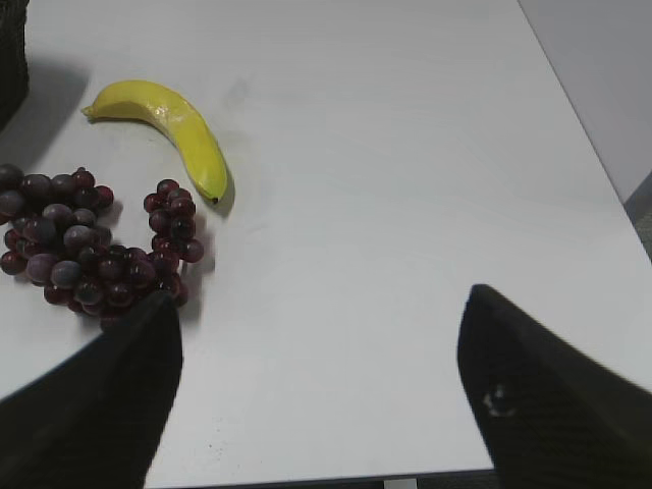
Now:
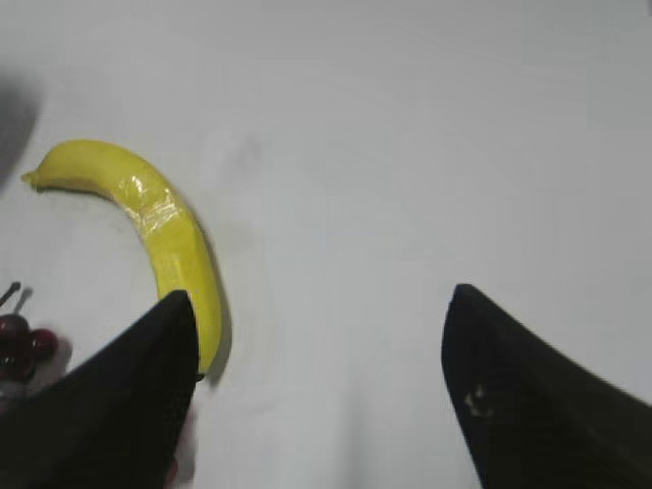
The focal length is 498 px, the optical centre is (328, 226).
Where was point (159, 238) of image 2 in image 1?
[181, 122]
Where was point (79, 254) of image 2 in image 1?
[125, 155]
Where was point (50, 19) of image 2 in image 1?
[98, 45]
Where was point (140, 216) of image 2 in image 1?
[168, 113]
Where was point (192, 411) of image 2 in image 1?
[209, 232]
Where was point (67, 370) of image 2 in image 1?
[120, 218]
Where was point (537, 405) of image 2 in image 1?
on the gripper
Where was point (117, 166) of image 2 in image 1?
[151, 91]
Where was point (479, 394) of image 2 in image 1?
on the gripper
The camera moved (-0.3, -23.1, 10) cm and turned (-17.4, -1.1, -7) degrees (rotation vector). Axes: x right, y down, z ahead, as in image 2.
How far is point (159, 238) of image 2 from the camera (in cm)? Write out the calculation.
Same point in image 1: (181, 122)
Lens distortion: small
Without the rotation = (181, 122) rotated by (17.4, 1.1, 7) degrees = (199, -71)
Parallax in y = -71 - 238 = -309 px
Pixels from centre = -71 - 226 = -297 px
Depth = (focal length * move down - pixels from centre * move ahead) / parallax = (498 * (-23.1) - (-297) * 10) / (-309) = (-11503.8 - (-2970)) / (-309) = -8533.8 / (-309) = 27.6 cm
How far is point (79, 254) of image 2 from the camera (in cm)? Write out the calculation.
Same point in image 1: (125, 155)
Lens distortion: small
Without the rotation = (125, 155) rotated by (17.4, 1.1, 7) degrees = (136, -37)
Parallax in y = -37 - 254 = -291 px
Pixels from centre = -37 - 226 = -263 px
Depth = (focal length * move down - pixels from centre * move ahead) / parallax = (498 * (-23.1) - (-263) * 10) / (-291) = (-11503.8 - (-2630)) / (-291) = -8873.8 / (-291) = 30.5 cm
